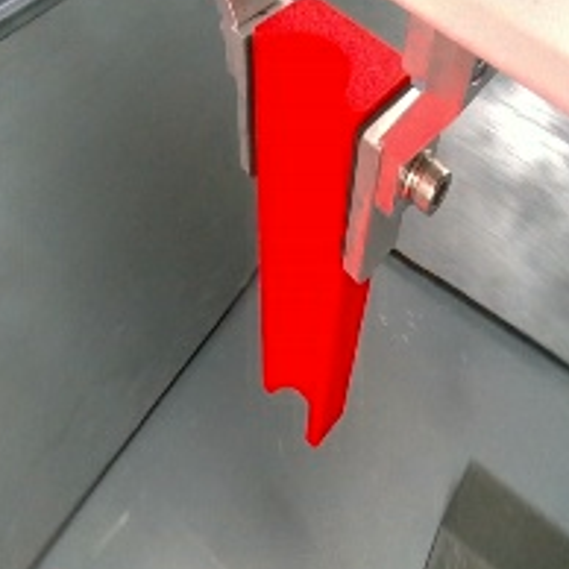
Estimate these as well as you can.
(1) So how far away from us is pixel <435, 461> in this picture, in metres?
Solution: 0.337 metres
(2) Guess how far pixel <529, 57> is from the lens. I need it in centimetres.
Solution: 6.9 centimetres
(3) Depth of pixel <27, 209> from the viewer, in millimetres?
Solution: 296 millimetres
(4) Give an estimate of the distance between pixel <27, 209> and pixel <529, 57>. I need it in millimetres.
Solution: 305 millimetres
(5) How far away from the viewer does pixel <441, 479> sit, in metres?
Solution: 0.331 metres
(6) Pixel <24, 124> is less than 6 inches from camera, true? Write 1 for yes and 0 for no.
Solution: 0
